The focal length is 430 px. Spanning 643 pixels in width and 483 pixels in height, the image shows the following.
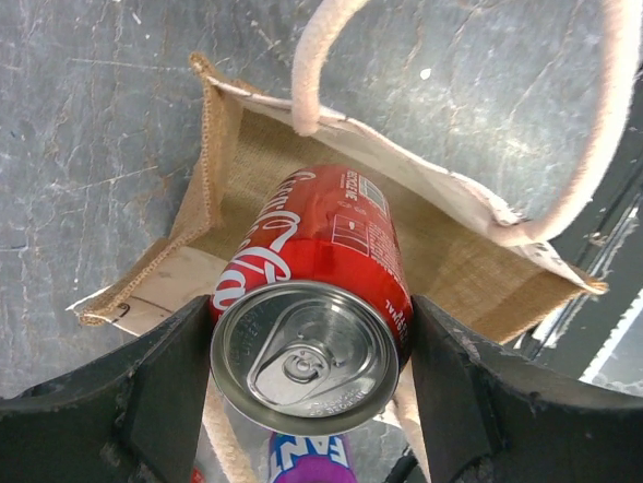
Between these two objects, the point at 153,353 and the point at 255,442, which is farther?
the point at 255,442

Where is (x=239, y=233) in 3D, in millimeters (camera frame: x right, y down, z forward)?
(-65, -6, 336)

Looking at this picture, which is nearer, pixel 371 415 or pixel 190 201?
pixel 371 415

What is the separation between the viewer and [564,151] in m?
0.343

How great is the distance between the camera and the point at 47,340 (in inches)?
13.84

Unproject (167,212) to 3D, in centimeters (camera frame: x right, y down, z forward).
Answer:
(-12.0, -2.3, 33.2)

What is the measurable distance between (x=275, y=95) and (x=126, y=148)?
0.389 feet

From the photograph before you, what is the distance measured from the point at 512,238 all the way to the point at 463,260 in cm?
9.4

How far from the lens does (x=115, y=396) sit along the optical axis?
0.236 ft

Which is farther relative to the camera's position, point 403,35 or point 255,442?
point 255,442

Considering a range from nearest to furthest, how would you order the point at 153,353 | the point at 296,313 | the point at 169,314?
the point at 153,353 < the point at 296,313 < the point at 169,314

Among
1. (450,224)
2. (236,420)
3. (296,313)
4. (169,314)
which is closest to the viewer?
(296,313)

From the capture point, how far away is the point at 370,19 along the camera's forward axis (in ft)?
1.006

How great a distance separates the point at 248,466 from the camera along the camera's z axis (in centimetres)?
16.3

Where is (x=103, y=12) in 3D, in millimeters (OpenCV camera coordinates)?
(-151, -158, 292)

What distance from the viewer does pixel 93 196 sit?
324 mm

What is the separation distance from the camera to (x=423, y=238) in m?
0.350

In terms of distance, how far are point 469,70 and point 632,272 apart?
230mm

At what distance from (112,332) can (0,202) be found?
132 mm

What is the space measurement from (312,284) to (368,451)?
0.354 meters

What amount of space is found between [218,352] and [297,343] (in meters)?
0.024

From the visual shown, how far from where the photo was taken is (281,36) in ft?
1.001

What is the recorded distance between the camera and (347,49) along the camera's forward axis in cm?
31.1
